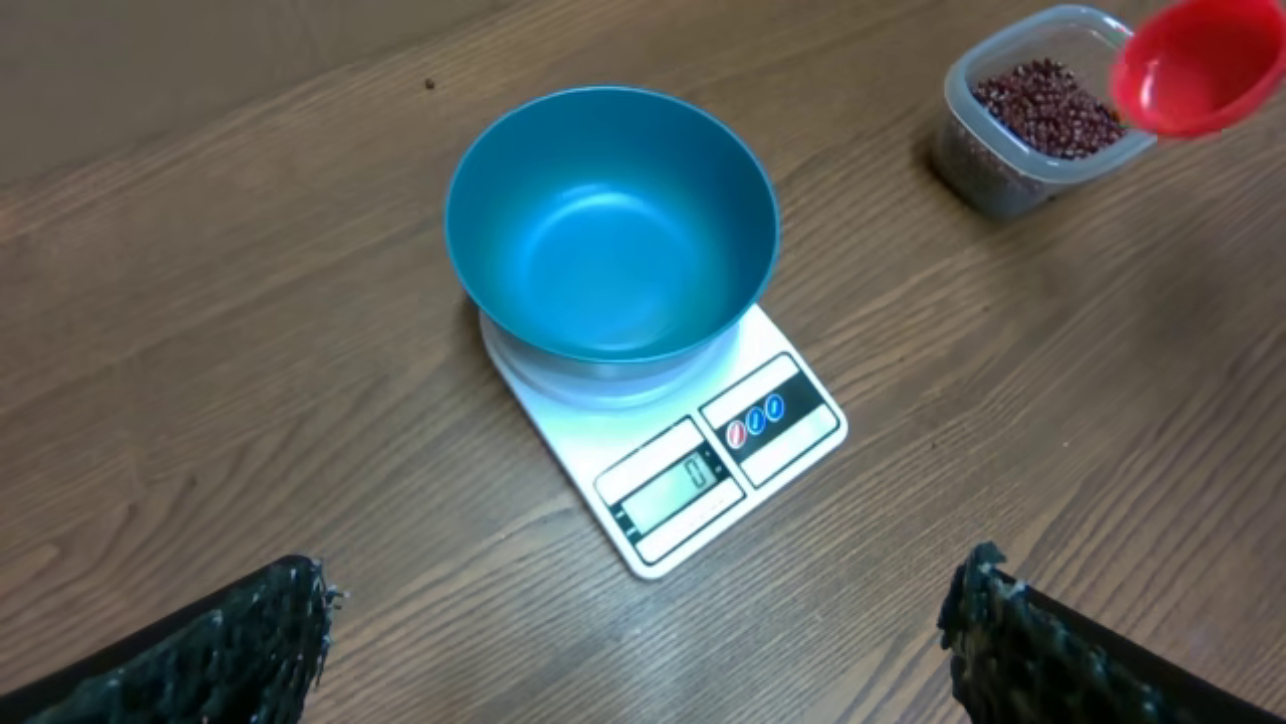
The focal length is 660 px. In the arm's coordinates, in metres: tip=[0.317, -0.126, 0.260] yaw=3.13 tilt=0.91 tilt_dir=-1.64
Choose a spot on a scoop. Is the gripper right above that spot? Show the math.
Scoop: pixel (1198, 67)
Where the gripper would land: (606, 656)
Error right in the picture: about 0.273 m
Error up in the picture: about 0.255 m
Picture right, in the arm's axes = (cos(yaw), sin(yaw)) = (cos(3.13), sin(3.13)) = (-1.000, 0.012)
Picture up, in the arm's axes = (-sin(yaw), cos(yaw)) = (-0.012, -1.000)
Move = error right * picture right + error up * picture up = 0.273 * (-1.000, 0.012) + 0.255 * (-0.012, -1.000) = (-0.276, -0.252) m
Target = tip + move = (0.317, -0.126) + (-0.276, -0.252) = (0.041, -0.378) m
Distance to move = sqrt((-0.276)^2 + (-0.252)^2) = 0.374 m
Lined up (within 0.02 m)? 0.374 >= 0.02, so no
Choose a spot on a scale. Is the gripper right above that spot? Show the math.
Scale: pixel (680, 443)
Where the gripper would land: (606, 656)
Error right in the picture: about 0.037 m
Error up in the picture: about 0.108 m
Picture right, in the arm's axes = (cos(yaw), sin(yaw)) = (cos(3.13), sin(3.13)) = (-1.000, 0.012)
Picture up, in the arm's axes = (-sin(yaw), cos(yaw)) = (-0.012, -1.000)
Move = error right * picture right + error up * picture up = 0.037 * (-1.000, 0.012) + 0.108 * (-0.012, -1.000) = (-0.038, -0.108) m
Target = tip + move = (0.317, -0.126) + (-0.038, -0.108) = (0.279, -0.234) m
Distance to move = sqrt((-0.038)^2 + (-0.108)^2) = 0.114 m
Lined up (within 0.02 m)? 0.114 >= 0.02, so no
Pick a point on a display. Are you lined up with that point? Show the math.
Display: pixel (680, 483)
Where the gripper would land: (606, 656)
Error right in the picture: about 0.037 m
Error up in the picture: about 0.086 m
Picture right, in the arm's axes = (cos(yaw), sin(yaw)) = (cos(3.13), sin(3.13)) = (-1.000, 0.012)
Picture up, in the arm's axes = (-sin(yaw), cos(yaw)) = (-0.012, -1.000)
Move = error right * picture right + error up * picture up = 0.037 * (-1.000, 0.012) + 0.086 * (-0.012, -1.000) = (-0.038, -0.086) m
Target = tip + move = (0.317, -0.126) + (-0.038, -0.086) = (0.279, -0.212) m
Distance to move = sqrt((-0.038)^2 + (-0.086)^2) = 0.094 m
Lined up (within 0.02 m)? 0.094 >= 0.02, so no
